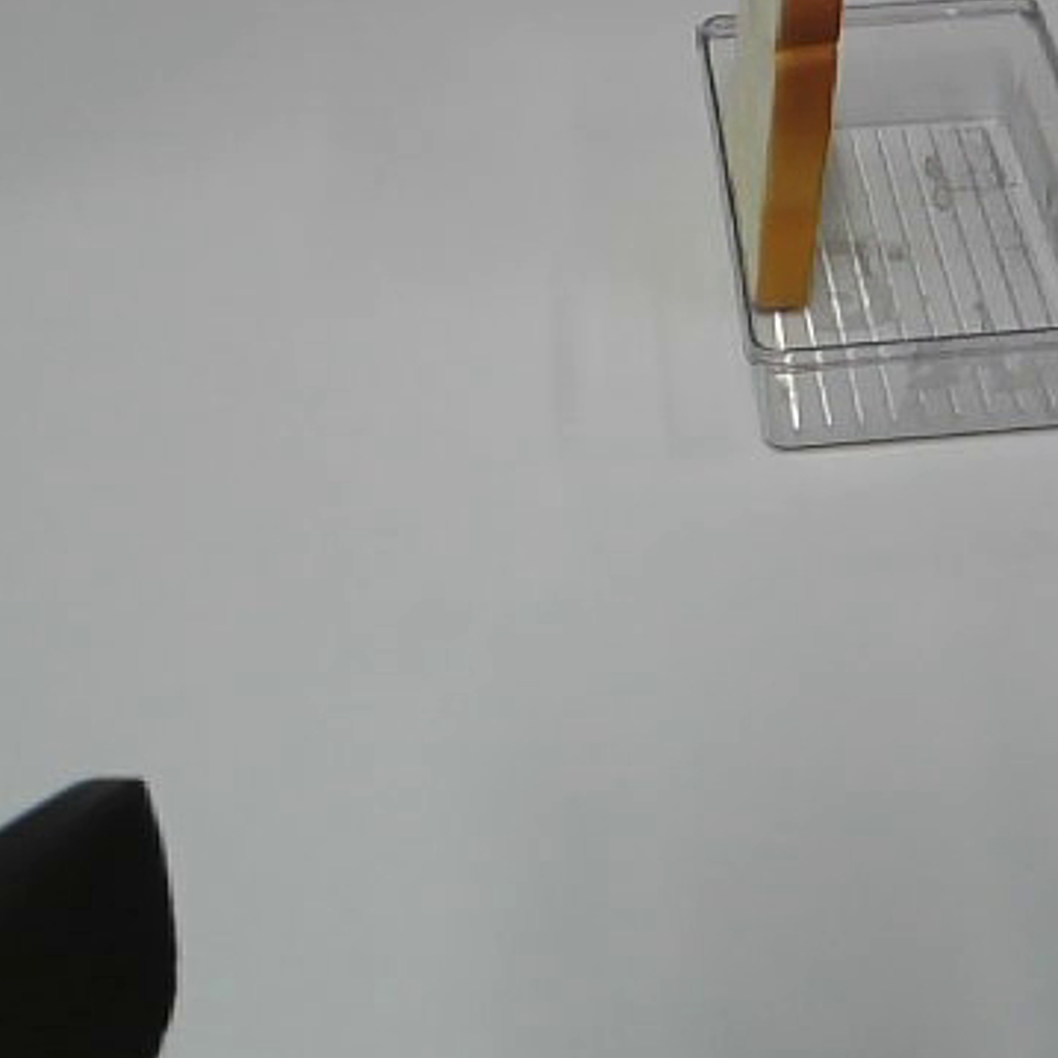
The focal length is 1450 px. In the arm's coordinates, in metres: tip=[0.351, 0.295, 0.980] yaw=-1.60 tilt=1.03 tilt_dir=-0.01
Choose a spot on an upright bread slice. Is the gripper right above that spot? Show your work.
Upright bread slice: at (788, 69)
Going straight down, the gripper lands: below the picture
Gap right in the picture ≈ 0.014 m
Gap up in the picture ≈ 0.335 m
Picture right, in the arm's axes = (cos(yaw), sin(yaw)) = (cos(-1.60), sin(-1.60)) = (-0.029, -1.000)
Picture up, in the arm's axes = (-sin(yaw), cos(yaw)) = (1.000, -0.029)
Move = gap right × picture right + gap up × picture up = 0.014 × (-0.029, -1.000) + 0.335 × (1.000, -0.029) = (0.335, -0.024) m
Target = tip + move = (0.351, 0.295) + (0.335, -0.024) = (0.686, 0.271) m
Distance to move = √(0.335² + (-0.024)²) = 0.336 m
Lined up (within 0.02 m)? 0.336 ≥ 0.02, so no
